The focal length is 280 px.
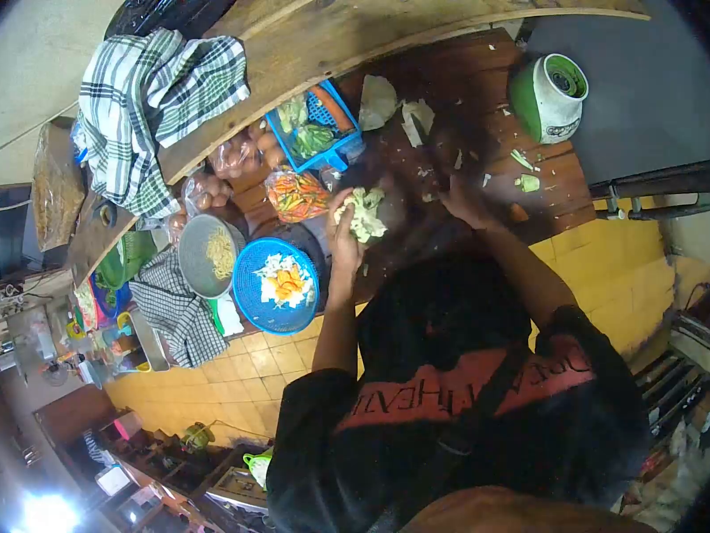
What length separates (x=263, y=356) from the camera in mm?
1672

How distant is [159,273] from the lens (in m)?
0.719

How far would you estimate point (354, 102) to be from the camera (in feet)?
2.018

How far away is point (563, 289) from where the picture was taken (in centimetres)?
33.5

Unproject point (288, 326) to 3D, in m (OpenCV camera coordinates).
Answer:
(-0.165, 0.149, 0.660)

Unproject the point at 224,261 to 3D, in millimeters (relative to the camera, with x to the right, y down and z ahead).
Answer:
(-376, -14, 731)

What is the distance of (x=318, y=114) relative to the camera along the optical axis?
2.085 feet

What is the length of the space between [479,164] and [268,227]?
560 millimetres

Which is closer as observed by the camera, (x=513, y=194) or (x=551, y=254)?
(x=513, y=194)

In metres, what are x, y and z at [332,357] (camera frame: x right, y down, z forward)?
(-0.039, 0.161, 0.465)

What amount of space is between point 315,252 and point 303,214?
0.357ft

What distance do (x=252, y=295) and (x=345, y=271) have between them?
12.90 inches

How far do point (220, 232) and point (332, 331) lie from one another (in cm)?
47.8

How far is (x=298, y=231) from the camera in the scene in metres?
0.697

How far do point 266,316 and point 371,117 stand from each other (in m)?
0.540

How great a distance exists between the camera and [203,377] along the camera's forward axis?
187.5cm

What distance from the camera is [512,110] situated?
50.7 centimetres

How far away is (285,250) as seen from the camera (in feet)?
2.212

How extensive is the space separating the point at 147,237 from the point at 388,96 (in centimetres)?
89.9
